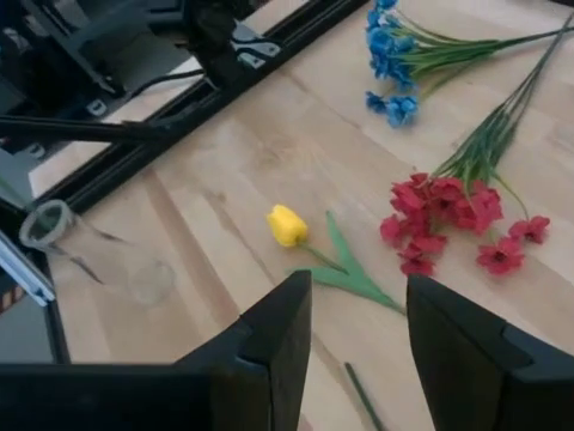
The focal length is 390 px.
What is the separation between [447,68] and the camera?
463 mm

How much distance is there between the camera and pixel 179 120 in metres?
0.578

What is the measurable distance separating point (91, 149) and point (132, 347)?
364mm

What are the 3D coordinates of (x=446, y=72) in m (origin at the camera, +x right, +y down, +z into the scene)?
(0.198, -0.177, 0.463)

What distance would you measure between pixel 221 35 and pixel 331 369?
44.2 centimetres

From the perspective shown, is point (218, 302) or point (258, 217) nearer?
point (218, 302)

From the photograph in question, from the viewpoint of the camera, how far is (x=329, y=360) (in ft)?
1.097

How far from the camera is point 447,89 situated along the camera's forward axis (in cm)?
45.1

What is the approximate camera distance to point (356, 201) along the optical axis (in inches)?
16.27

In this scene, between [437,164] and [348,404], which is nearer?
[348,404]

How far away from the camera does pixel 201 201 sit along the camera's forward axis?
0.505 m

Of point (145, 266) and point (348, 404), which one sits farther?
point (145, 266)

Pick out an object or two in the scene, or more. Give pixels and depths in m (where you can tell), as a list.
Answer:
- green leaf [350,280]: 0.356 m
- red blossom sprig [449,220]: 0.353 m
- clear glass vase [92,254]

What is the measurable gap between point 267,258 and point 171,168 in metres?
0.232

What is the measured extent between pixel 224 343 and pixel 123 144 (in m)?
0.592

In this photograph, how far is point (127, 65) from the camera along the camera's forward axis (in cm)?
274.9

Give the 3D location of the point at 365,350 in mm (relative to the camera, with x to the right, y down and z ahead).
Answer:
(68, 116, 327)

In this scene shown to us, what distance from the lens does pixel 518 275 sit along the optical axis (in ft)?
1.015
